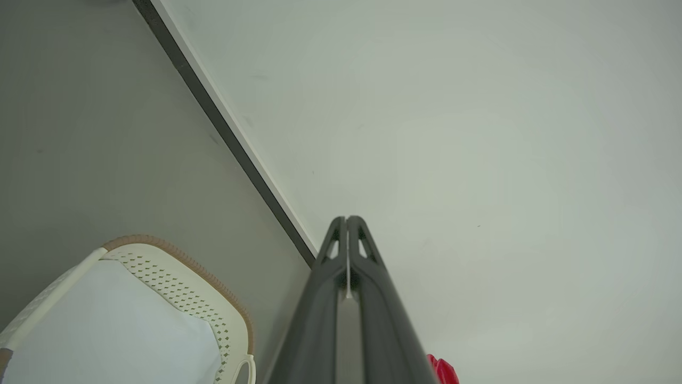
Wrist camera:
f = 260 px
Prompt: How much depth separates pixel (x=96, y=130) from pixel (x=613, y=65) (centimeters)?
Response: Pixel (x=613, y=65) sits deeper in the scene than pixel (x=96, y=130), by 6.7 centimeters.

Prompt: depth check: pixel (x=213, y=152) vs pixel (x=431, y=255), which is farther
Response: Of the two, pixel (x=213, y=152) and pixel (x=431, y=255), the farther is pixel (x=431, y=255).

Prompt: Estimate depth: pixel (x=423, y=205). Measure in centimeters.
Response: The distance between the lens and pixel (x=423, y=205) is 76.0 centimeters.

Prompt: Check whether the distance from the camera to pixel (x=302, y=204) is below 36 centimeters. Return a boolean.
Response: false

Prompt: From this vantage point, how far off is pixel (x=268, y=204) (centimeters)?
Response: In camera coordinates, pixel (x=268, y=204) has a depth of 83.2 centimeters.

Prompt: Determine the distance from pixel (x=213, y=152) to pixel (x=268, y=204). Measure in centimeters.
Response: The actual distance between pixel (x=213, y=152) and pixel (x=268, y=204) is close to 22.5 centimeters.

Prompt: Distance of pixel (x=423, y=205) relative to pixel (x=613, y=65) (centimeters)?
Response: Between pixel (x=613, y=65) and pixel (x=423, y=205), the distance is 50.5 centimeters.

